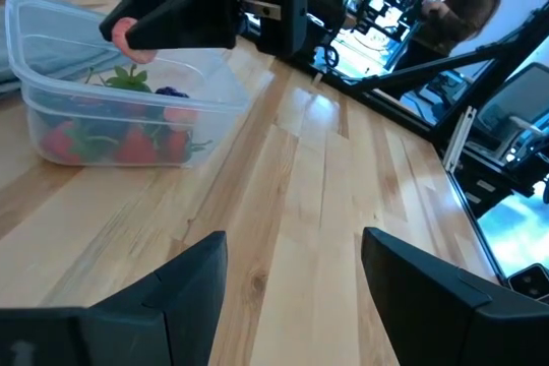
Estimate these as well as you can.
- What's the spacing between the jaw tips and the tupperware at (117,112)?
- Distance from the claw tips to the tupperware is estimated at 6.9 in.
